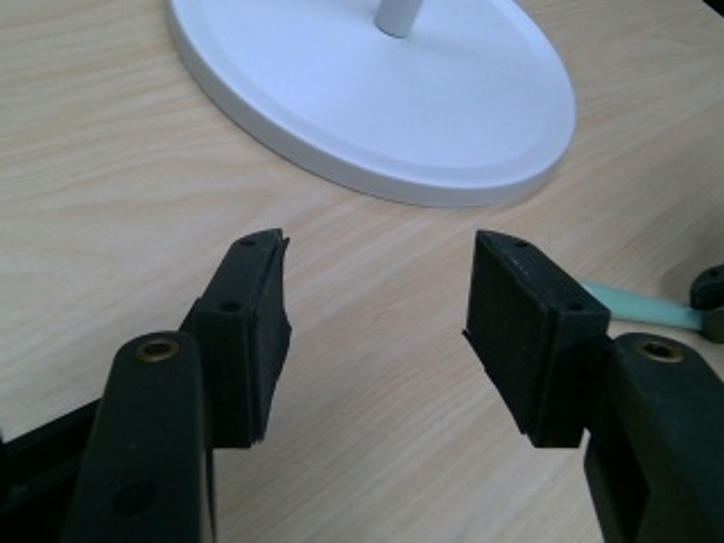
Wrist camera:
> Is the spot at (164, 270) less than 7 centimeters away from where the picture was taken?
No
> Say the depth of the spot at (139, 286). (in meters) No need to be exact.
It's about 0.14 meters away.
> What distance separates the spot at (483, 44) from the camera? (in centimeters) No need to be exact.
The camera is 26 centimeters from the spot at (483, 44).
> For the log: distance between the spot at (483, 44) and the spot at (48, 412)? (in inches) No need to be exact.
They're about 10 inches apart.
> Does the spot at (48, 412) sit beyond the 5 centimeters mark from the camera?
Yes
